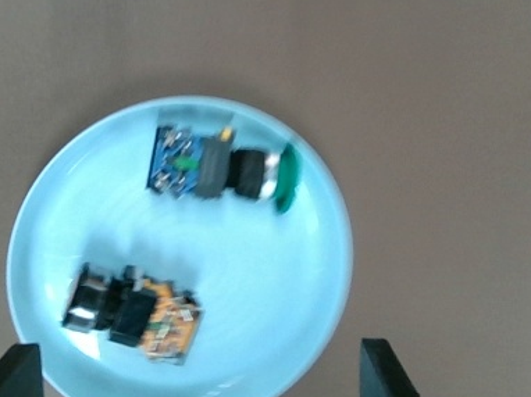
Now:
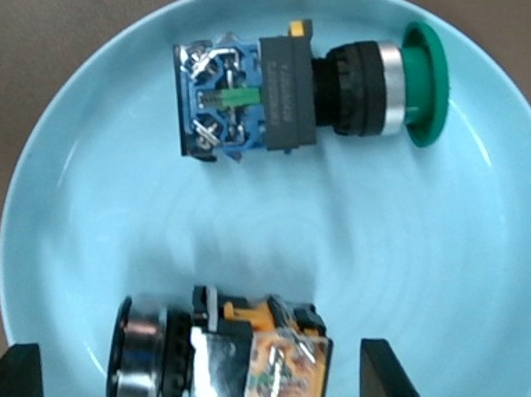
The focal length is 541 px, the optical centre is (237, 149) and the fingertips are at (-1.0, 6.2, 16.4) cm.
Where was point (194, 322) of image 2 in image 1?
[125, 285]
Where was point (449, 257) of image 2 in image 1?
[280, 278]
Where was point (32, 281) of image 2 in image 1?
[26, 239]
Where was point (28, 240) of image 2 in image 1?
[32, 215]
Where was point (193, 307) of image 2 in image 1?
[124, 276]
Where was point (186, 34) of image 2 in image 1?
[164, 117]
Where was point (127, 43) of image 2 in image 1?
[130, 114]
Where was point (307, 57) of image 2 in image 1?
[228, 150]
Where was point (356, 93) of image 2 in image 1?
[249, 176]
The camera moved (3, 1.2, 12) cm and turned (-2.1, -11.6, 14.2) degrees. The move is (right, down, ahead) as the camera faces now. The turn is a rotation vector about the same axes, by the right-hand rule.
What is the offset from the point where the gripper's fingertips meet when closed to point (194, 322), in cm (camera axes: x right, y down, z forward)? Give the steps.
Same point in image 1: (125, 285)
Lens distortion: small
Corrected for the turn = (125, 285) rotated by (2.1, 11.6, -14.2) degrees = (269, 272)
Parallax in x = 269 - 194 = 75 px
Pixels from centre = 269 - 237 = 32 px
Depth = (focal length * move right - pixels from centre * move ahead) / parallax = (541 * 3 - 32 * 12) / 75 = (1623 - 384) / 75 = 1239 / 75 = 16.5 cm
Right of the camera = (x - centre x) * depth / focal length = (194 - 237) * 16.5 / 541 = -1.3 cm
Down from the camera = (y - centre y) * depth / focal length = (322 - 149) * 16.5 / 541 = 5.3 cm
From the fingertips = (right, down, depth) - fingertips = (-1.3, 5.3, 16.5) - (-1.0, 6.2, 16.4) = (-0.3, -0.9, 0.1) cm
If I closed now, would that point be between the fingertips? yes
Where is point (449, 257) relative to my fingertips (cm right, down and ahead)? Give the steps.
Same point in image 1: (280, 278)
Lens distortion: small, but the point shifts too little to triangulate reliably
Estimated depth ≈ 19.0 cm
Right of the camera = (x - centre x) * depth / focal length = (449 - 237) * 19.0 / 541 = 7.4 cm
Down from the camera = (y - centre y) * depth / focal length = (257 - 149) * 19.0 / 541 = 3.8 cm
From the fingertips = (right, down, depth) - fingertips = (7.4, 3.8, 19.0) - (-1.0, 6.2, 16.4) = (8.4, -2.4, 2.6) cm
If I closed now, would that point be between the fingertips? no
